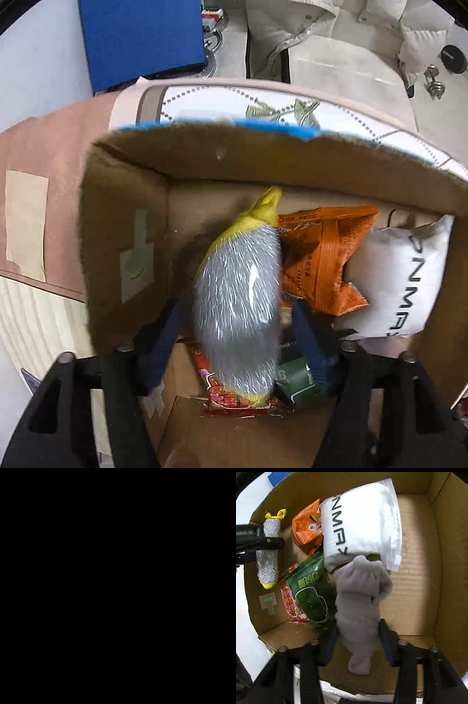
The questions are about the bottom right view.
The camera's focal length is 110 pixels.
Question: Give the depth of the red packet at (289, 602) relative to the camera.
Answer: 177 mm

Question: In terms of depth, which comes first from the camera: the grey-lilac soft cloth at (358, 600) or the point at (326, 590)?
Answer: the grey-lilac soft cloth at (358, 600)

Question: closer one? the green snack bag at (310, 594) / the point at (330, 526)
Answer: the point at (330, 526)

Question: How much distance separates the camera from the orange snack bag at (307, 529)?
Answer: 134 mm

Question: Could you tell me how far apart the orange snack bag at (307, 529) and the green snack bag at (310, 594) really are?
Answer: 95 mm

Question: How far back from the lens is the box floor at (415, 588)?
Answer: 137 mm

